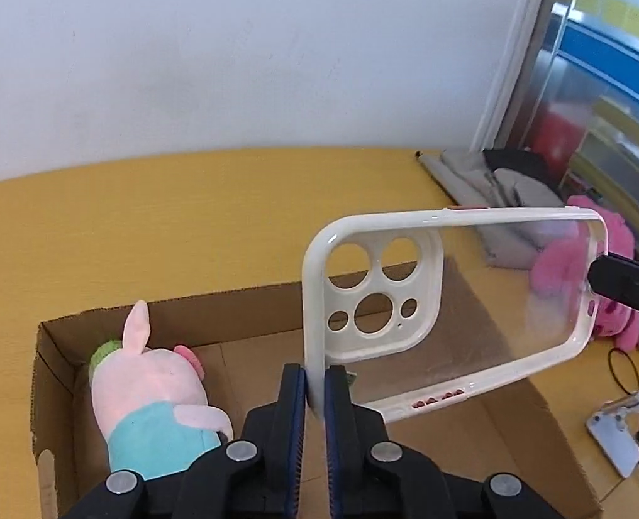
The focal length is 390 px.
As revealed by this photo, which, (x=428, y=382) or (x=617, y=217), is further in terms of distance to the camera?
(x=617, y=217)

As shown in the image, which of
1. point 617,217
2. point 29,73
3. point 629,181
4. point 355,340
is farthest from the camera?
point 629,181

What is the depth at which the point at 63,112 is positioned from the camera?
530 millimetres

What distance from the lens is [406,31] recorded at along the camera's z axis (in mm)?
646

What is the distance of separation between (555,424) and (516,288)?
23.0 centimetres

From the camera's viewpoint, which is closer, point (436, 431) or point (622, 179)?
point (436, 431)

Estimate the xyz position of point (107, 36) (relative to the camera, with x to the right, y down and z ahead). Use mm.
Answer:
(-338, -363, 478)

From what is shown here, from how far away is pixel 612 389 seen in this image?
1.360ft

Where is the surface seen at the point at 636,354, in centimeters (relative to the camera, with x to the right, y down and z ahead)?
(52.8, 15.2, 46.8)

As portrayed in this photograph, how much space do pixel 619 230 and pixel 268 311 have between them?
0.595m

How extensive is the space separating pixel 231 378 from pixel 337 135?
569 mm

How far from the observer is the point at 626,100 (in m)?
0.582

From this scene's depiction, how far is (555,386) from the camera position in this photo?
41.2cm

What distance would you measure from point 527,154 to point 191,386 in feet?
2.778

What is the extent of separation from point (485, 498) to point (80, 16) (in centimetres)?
70.6

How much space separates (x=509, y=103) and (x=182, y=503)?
102.5 cm

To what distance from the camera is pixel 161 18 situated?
0.495m

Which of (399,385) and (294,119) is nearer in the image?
(399,385)

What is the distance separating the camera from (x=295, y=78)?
2.148ft

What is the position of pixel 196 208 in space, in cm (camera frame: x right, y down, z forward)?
(-18.5, -7.8, 56.1)

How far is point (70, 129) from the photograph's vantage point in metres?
0.556

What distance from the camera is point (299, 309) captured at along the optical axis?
0.391 metres

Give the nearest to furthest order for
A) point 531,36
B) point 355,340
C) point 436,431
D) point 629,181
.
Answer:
point 355,340 < point 436,431 < point 629,181 < point 531,36
